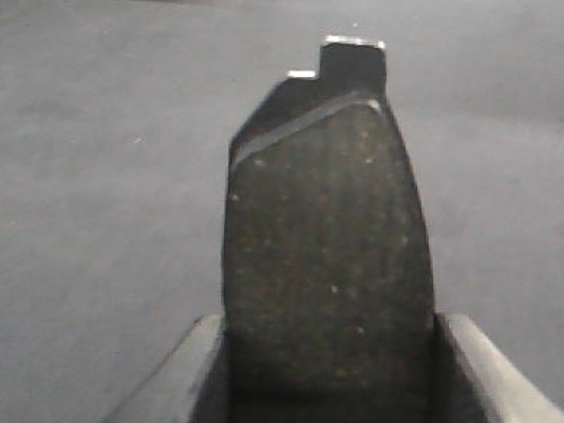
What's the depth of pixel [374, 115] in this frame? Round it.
0.11 m
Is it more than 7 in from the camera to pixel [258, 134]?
no
